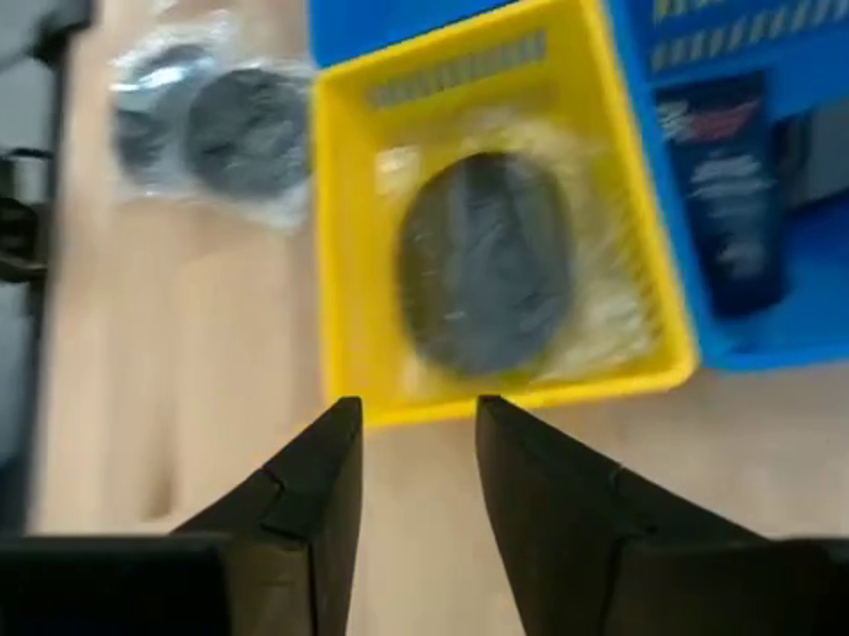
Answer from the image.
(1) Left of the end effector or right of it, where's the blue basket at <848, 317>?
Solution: right
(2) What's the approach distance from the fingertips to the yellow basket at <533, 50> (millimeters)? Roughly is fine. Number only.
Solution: 155
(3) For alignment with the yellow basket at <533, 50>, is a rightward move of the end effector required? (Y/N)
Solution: Y
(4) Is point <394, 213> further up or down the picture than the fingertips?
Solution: up
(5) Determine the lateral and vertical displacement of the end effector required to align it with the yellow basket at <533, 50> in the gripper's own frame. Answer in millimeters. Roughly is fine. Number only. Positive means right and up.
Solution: [57, 77]
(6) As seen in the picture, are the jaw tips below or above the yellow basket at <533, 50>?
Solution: below
